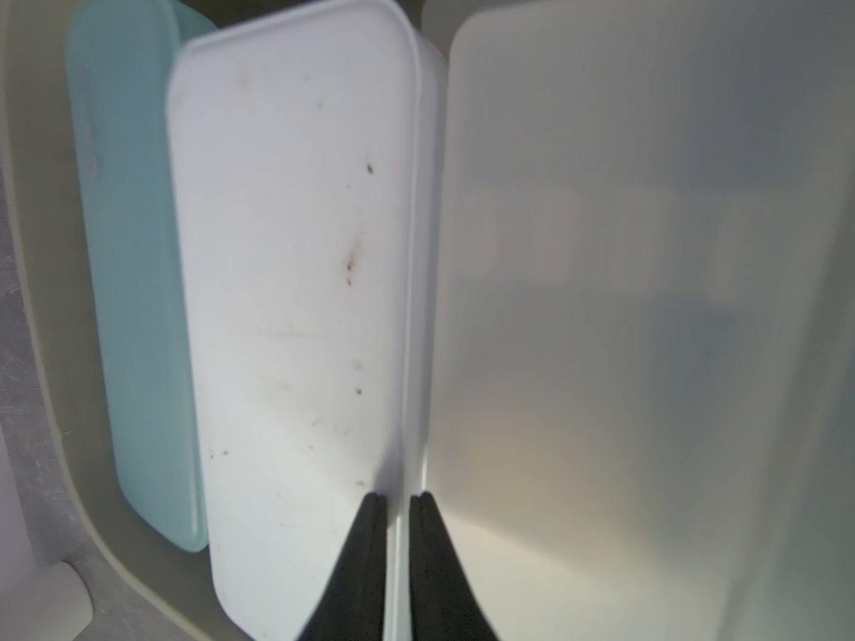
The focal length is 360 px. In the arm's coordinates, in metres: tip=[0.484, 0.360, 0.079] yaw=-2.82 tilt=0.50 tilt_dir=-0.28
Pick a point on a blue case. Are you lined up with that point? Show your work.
Blue case: at (126, 36)
Going straight down, the gripper lands at: (395, 517)
Gap right in the picture ≈ -0.094 m
Gap up in the picture ≈ 0.125 m
Picture right, in the arm's axes = (cos(yaw), sin(yaw)) = (cos(-2.82), sin(-2.82)) = (-0.949, -0.316)
Picture up, in the arm's axes = (-sin(yaw), cos(yaw)) = (0.316, -0.949)
Move = gap right × picture right + gap up × picture up = -0.094 × (-0.949, -0.316) + 0.125 × (0.316, -0.949) = (0.129, -0.089) m
Target = tip + move = (0.484, 0.360) + (0.129, -0.089) = (0.613, 0.271) m
Distance to move = √(0.129² + (-0.089)²) = 0.157 m
Lined up (within 0.02 m)? 0.157 ≥ 0.02, so no
